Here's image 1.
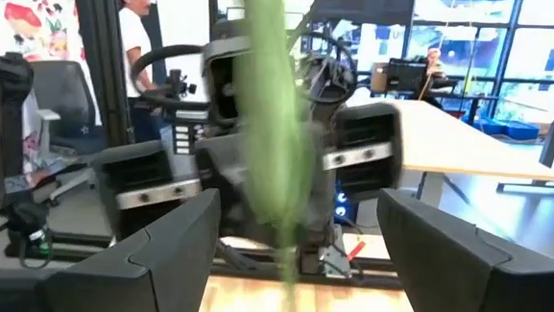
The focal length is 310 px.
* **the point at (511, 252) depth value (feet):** 0.2
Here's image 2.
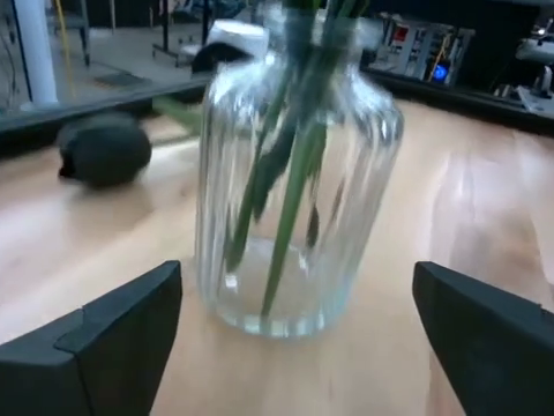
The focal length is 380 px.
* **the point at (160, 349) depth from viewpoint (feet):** 0.3
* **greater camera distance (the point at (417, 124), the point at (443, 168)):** point at (417, 124)
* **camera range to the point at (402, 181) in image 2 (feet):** 0.8
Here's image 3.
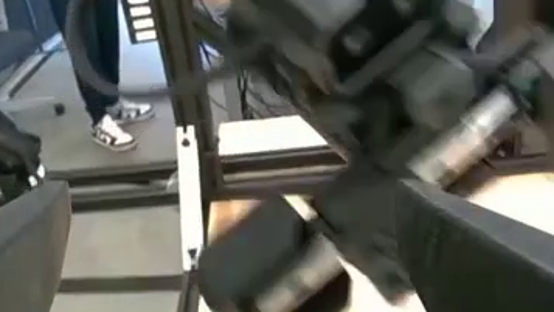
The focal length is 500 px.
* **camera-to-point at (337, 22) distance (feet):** 0.5
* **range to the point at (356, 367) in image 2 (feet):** 0.4
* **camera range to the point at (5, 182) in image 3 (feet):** 1.9
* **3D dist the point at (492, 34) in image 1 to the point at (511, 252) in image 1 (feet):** 17.4
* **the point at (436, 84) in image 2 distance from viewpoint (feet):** 1.7
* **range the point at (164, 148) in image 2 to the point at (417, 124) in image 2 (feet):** 0.9
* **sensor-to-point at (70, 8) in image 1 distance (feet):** 8.2
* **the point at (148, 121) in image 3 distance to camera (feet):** 7.9
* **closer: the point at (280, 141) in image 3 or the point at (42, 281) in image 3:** point at (42, 281) in image 3
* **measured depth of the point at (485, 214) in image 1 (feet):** 8.5
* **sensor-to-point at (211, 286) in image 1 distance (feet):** 2.0
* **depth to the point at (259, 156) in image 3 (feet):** 2.1
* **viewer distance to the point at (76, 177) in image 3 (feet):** 2.1
